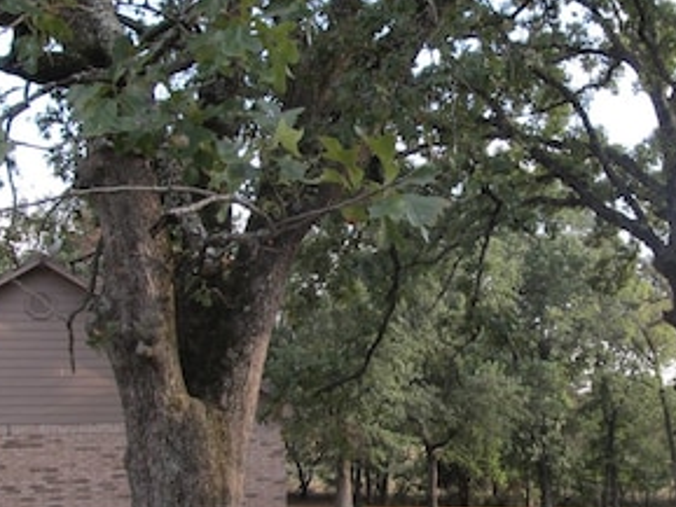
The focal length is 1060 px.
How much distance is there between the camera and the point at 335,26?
28.2ft

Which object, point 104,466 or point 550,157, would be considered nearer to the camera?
point 550,157

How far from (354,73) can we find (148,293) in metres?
2.31

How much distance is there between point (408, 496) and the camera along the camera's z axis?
5538cm

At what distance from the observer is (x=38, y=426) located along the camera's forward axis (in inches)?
813

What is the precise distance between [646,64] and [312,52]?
8817 millimetres

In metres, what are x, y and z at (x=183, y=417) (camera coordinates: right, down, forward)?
(-1.13, 1.22, 8.06)

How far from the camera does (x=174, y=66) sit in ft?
12.7

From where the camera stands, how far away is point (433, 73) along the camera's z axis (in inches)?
343

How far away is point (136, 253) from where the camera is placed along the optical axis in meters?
8.11

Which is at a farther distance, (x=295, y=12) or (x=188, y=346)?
(x=188, y=346)

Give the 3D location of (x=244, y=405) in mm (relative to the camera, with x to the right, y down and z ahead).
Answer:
(-733, 1212, 8583)

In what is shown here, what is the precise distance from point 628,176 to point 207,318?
9967 mm

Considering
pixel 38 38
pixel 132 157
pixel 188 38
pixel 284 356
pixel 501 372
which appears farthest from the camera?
pixel 501 372

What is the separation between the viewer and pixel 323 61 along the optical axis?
862cm

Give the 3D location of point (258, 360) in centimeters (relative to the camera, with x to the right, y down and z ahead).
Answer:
(-63, 87, 869)

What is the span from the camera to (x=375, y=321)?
15756mm

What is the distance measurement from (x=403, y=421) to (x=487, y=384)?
10.8 feet

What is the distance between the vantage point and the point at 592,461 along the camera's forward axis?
155 feet

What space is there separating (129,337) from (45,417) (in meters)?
13.4

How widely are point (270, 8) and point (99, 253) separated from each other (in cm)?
523

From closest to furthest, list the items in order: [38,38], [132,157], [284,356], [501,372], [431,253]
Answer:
1. [38,38]
2. [132,157]
3. [431,253]
4. [284,356]
5. [501,372]
